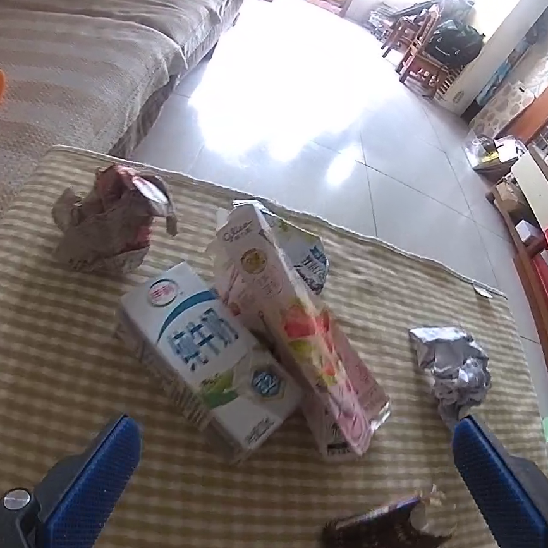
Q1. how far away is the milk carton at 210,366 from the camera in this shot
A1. 20.2 cm.

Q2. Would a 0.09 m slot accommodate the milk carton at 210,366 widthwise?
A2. Yes.

